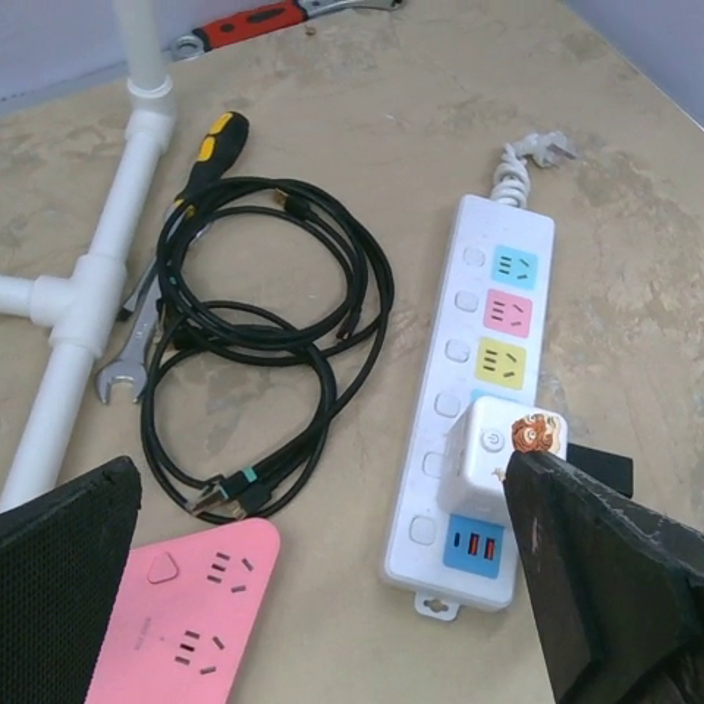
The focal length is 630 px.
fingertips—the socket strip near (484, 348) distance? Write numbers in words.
thirty centimetres
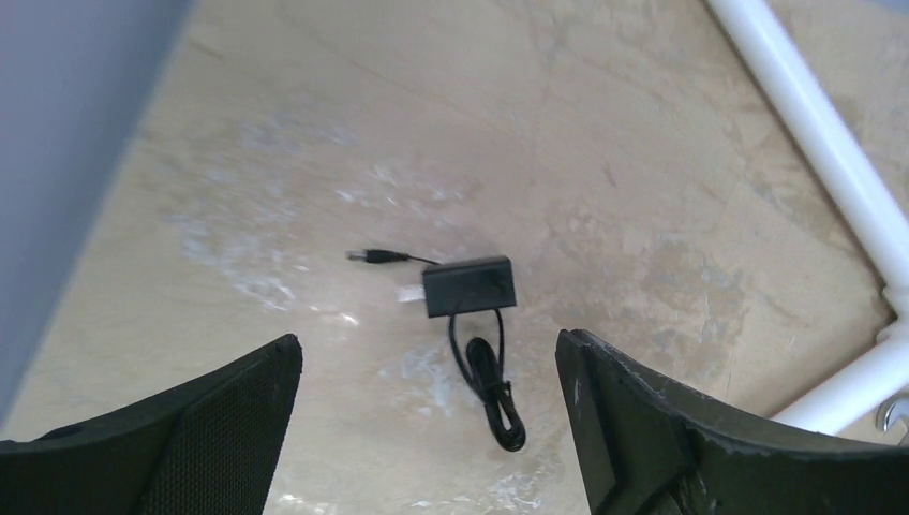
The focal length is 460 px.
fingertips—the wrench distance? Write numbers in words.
thirty-two centimetres
